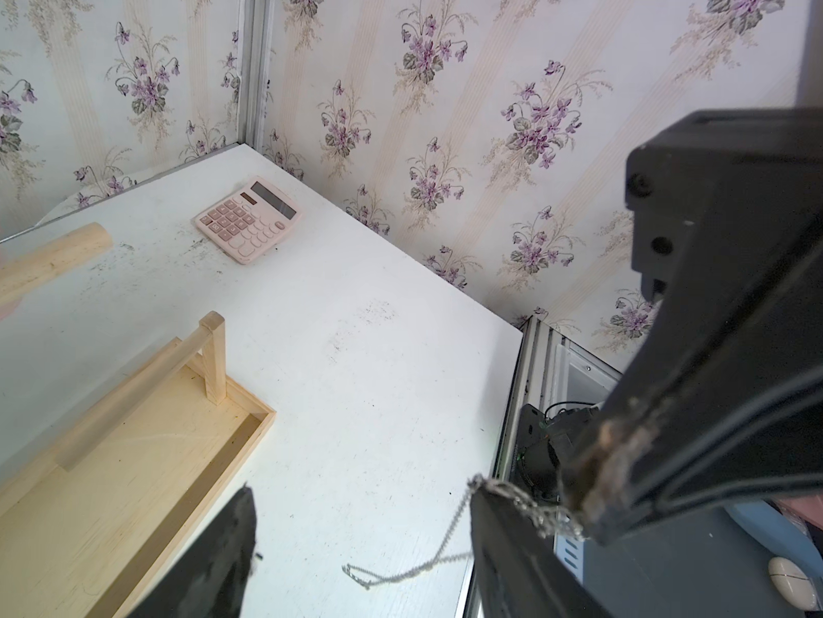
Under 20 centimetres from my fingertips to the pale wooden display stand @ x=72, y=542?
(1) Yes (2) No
(2) No
